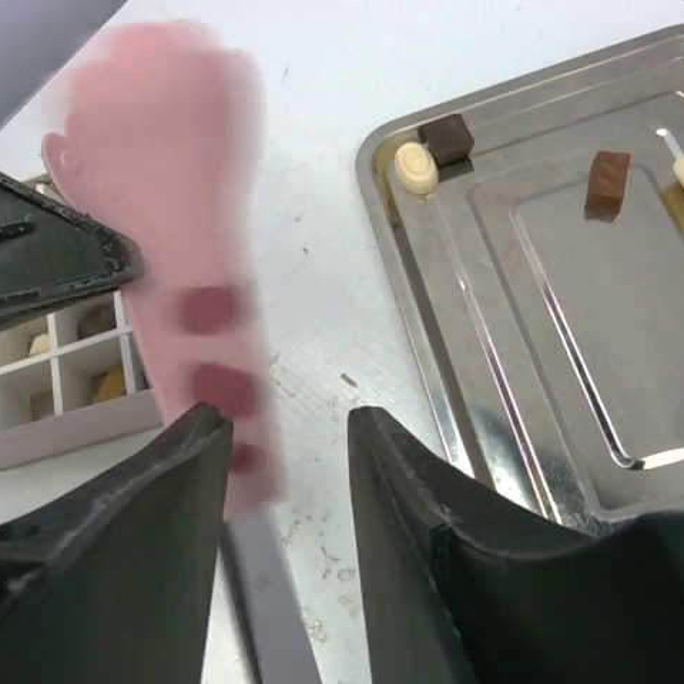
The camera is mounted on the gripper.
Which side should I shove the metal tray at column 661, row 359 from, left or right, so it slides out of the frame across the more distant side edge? right
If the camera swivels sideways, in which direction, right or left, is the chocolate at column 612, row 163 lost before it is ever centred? left
